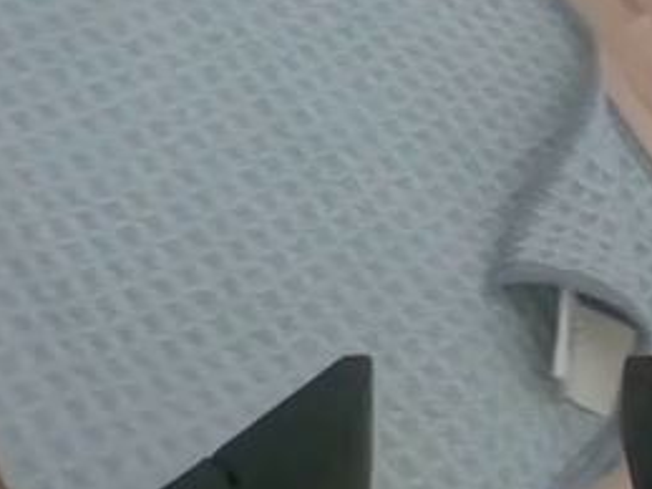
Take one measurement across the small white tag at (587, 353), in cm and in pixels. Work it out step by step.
Actual span ≈ 2.6 cm
Opposite edges: (573, 401), (600, 311)
Apparent span = √((600 − 573)² + (401 − 311)²) = 94 px
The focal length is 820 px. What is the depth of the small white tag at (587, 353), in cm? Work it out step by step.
Depth = focal length × actual span / apparent span = 820 × 2.6 / 94 = 22.7 cm
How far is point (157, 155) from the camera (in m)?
0.211
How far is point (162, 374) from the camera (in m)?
0.194
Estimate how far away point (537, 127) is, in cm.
24.5
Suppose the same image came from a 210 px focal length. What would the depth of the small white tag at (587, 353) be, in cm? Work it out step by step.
Depth = focal length × actual span / apparent span = 210 × 2.6 / 94 = 5.8 cm
